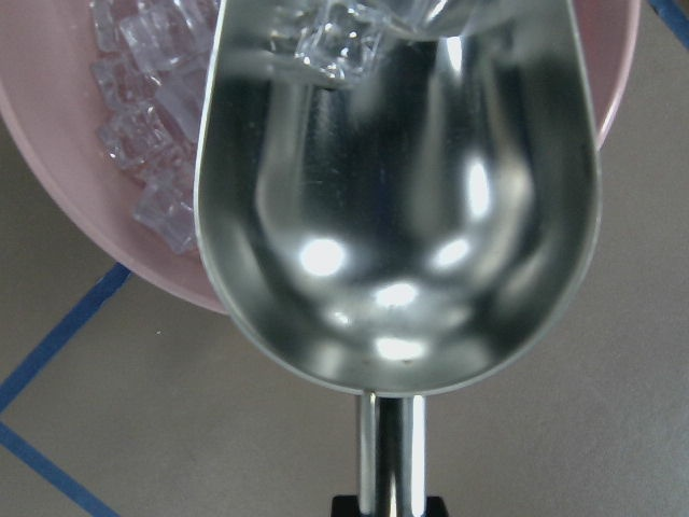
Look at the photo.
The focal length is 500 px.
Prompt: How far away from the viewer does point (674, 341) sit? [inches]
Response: I'd estimate 11.0 in.

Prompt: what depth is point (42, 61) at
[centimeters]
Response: About 16.8 cm from the camera.

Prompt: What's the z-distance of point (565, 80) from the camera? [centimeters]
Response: It's 14.0 cm away.

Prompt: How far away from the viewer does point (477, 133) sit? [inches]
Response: Maybe 5.7 in.

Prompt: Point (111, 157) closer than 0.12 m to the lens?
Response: No

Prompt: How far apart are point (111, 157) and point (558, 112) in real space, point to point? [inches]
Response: Roughly 6.2 in in a straight line.

